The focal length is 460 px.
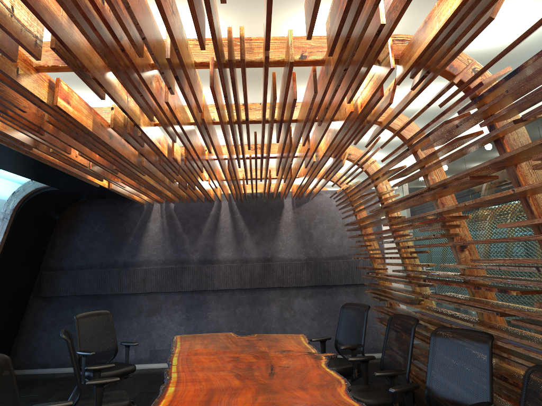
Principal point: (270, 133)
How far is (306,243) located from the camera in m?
8.94

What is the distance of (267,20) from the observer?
85.6 inches

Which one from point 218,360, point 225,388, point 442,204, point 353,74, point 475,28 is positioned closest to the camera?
point 475,28

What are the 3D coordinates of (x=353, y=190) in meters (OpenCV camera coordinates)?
(1.16, 0.80, 6.52)

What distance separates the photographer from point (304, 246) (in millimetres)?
8921

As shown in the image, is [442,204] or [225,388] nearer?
[225,388]

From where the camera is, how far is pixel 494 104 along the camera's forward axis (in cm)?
266

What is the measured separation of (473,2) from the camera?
2110 mm

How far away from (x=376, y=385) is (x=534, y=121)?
301 centimetres

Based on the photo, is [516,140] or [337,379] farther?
[337,379]

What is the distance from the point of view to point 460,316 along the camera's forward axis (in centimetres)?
429

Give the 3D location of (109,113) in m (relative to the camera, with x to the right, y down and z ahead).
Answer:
(-1.51, -0.18, 4.36)

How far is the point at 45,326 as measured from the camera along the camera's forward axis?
842 centimetres

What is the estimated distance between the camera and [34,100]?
319 centimetres

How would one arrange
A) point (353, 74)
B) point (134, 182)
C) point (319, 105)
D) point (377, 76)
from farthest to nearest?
1. point (134, 182)
2. point (319, 105)
3. point (377, 76)
4. point (353, 74)

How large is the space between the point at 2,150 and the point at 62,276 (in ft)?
15.1

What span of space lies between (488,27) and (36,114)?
3.66 m

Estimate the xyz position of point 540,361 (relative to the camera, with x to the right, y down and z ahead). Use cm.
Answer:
(179, 152, 309)

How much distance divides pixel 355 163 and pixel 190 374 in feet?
9.21

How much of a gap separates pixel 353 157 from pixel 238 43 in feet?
10.9

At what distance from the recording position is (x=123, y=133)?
4.08 metres

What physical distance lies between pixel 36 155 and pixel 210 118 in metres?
1.93

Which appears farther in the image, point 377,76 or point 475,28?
point 377,76
